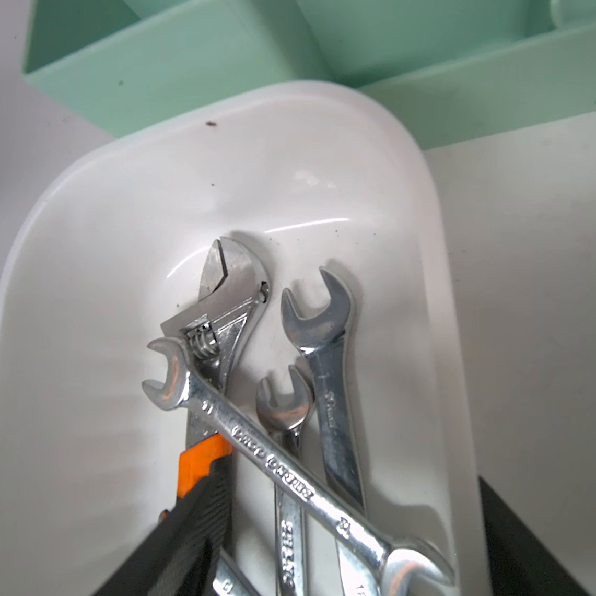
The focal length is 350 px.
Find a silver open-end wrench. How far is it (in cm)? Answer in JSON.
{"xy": [395, 559], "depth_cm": 11.1}
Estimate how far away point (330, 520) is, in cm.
12.3
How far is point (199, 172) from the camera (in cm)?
14.2
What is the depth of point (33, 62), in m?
0.119
